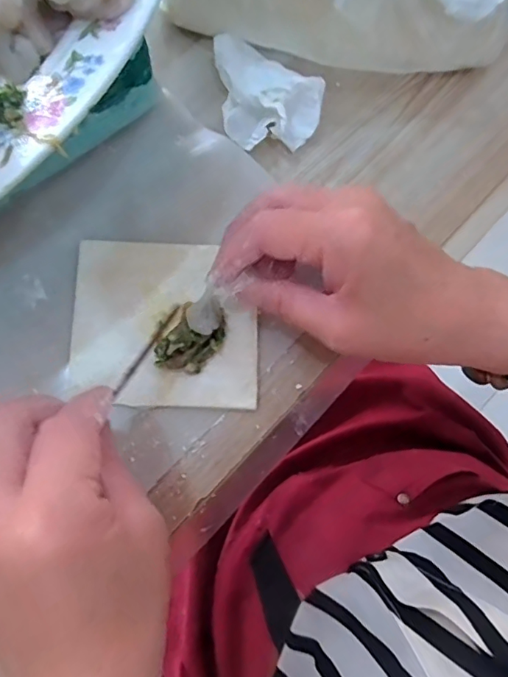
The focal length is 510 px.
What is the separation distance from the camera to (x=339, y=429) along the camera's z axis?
19.17 inches

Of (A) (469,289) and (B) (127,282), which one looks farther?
(B) (127,282)

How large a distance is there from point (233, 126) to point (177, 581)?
385 mm

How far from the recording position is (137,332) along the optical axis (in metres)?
0.281

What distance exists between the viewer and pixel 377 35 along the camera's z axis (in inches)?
10.58

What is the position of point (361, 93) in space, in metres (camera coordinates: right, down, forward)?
(0.067, -0.153, 0.323)

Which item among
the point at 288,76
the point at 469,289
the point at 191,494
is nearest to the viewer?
the point at 469,289

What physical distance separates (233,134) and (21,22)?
0.133 metres

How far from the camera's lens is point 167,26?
328 mm

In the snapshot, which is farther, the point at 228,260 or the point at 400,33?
the point at 400,33

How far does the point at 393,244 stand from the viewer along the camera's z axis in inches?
8.62

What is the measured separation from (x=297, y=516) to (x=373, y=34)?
0.350 metres

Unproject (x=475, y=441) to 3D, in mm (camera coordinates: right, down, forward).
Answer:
(201, 94, 467)

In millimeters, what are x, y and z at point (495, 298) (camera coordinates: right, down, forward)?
(110, -18, 235)

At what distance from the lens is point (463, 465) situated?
439mm

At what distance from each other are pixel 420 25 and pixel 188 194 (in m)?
0.153

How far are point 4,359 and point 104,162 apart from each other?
128 mm

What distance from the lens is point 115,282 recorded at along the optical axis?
0.288m

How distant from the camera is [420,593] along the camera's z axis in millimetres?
257

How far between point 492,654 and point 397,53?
29.2 cm

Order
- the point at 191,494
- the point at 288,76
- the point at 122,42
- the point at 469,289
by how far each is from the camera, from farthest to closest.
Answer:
the point at 288,76 > the point at 191,494 > the point at 469,289 > the point at 122,42

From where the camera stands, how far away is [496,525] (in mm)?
283
